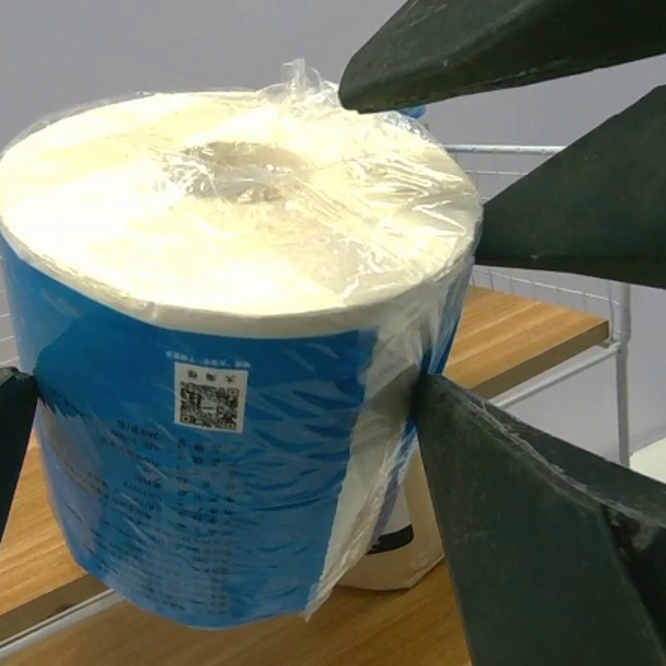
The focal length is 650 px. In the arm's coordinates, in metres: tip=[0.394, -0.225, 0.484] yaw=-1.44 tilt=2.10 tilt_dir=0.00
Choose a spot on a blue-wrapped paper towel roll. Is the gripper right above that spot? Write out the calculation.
Blue-wrapped paper towel roll: pixel (240, 225)
Going straight down, the gripper lands at: (221, 386)
Gap right in the image ≈ 0.012 m
Gap up in the image ≈ -0.014 m (measured in the arm's xy plane; from this camera angle, the point appears above the landing spot)
Image right, in the arm's axes = (cos(yaw), sin(yaw)) = (cos(-1.44), sin(-1.44)) = (0.130, -0.991)
Image up, in the arm's axes = (-sin(yaw), cos(yaw)) = (0.991, 0.130)
Move = gap right × image right + gap up × image up = 0.012 × (0.130, -0.991) + (-0.014) × (0.991, 0.130) = (-0.012, -0.014) m
Target = tip + move = (0.394, -0.225) + (-0.012, -0.014) = (0.382, -0.239) m
Distance to move = √((-0.012)² + (-0.014)²) = 0.018 m
Lined up (within 0.02 m)? 0.018 < 0.02, so yes
